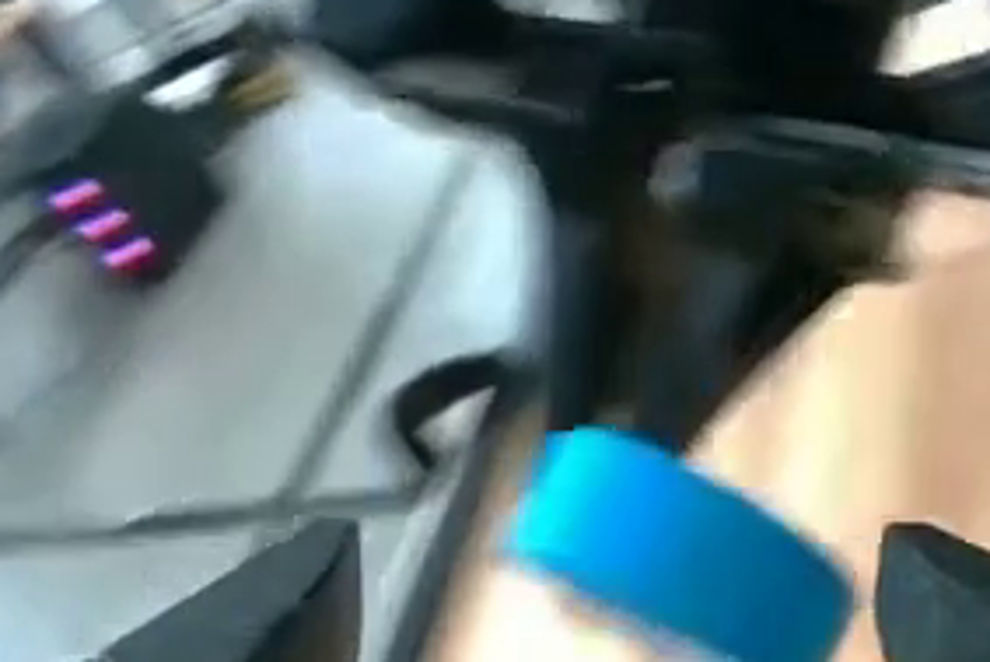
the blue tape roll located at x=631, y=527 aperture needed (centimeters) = 2.7
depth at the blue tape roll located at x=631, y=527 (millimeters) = 191
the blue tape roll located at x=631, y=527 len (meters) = 0.061
